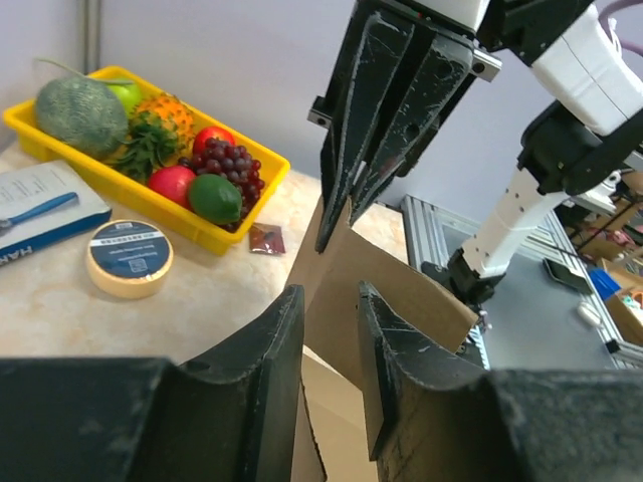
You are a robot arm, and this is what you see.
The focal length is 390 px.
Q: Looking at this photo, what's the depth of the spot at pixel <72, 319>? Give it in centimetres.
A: 46.5 centimetres
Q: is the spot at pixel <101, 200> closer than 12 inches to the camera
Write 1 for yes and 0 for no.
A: 0
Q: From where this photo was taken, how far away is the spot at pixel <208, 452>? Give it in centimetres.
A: 4.7 centimetres
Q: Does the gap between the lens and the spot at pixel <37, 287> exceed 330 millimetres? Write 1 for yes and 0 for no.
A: 1
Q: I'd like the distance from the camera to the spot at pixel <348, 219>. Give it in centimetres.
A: 20.5 centimetres
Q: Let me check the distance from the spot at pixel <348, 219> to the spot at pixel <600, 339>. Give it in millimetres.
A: 983 millimetres
